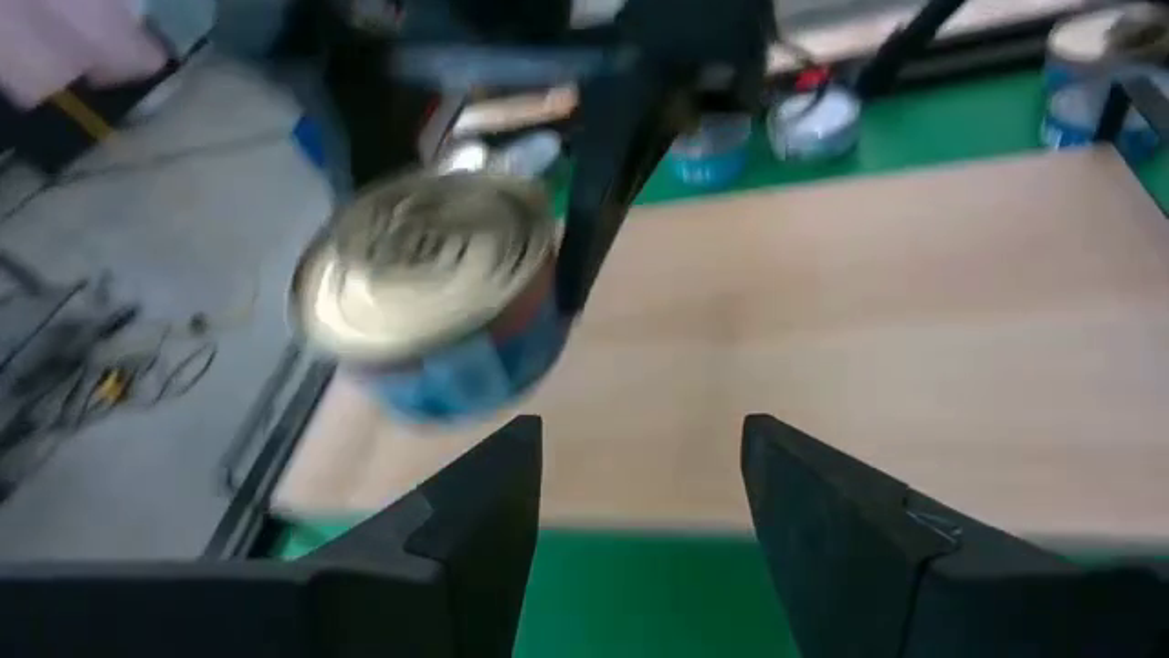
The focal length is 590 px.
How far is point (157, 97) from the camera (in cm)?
437.0
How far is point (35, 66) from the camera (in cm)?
362.5
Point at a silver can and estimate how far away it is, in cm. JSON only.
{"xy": [424, 291], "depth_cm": 17.1}
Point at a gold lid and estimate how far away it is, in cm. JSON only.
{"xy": [428, 254], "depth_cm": 18.1}
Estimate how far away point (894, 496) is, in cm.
7.2
